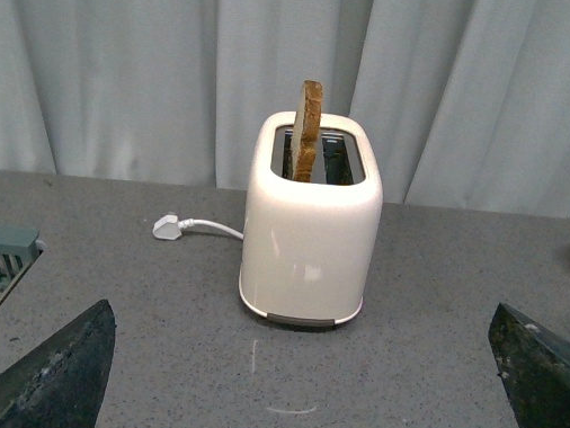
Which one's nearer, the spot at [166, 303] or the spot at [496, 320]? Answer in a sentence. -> The closer one is the spot at [496, 320].
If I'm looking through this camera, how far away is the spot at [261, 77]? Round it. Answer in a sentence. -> It's 65 centimetres away.
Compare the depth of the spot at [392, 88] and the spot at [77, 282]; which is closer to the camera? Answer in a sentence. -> It's the spot at [77, 282].
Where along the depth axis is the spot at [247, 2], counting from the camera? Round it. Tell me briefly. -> 60 centimetres or so.
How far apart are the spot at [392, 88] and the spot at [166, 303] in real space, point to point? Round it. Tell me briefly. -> Roughly 42 centimetres.
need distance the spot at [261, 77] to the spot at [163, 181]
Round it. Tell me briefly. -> Close to 24 centimetres.
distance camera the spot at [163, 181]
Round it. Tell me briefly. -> 75 centimetres.
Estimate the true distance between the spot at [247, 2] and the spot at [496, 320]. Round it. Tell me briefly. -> Roughly 59 centimetres.
